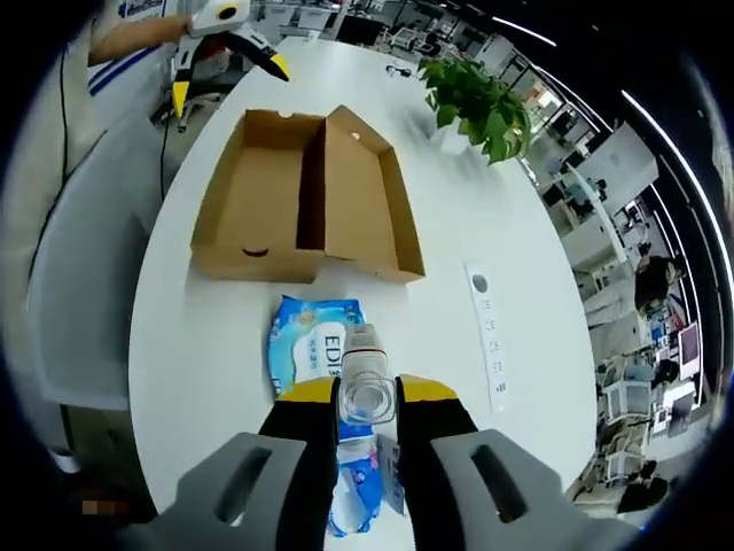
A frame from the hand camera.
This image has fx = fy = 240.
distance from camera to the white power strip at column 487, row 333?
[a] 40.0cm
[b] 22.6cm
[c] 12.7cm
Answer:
a
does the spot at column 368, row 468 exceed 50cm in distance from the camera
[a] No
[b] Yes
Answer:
a
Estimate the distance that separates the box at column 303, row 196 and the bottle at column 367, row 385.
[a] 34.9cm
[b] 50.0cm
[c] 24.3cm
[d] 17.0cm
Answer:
a
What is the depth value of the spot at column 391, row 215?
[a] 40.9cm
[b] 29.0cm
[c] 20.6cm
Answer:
a
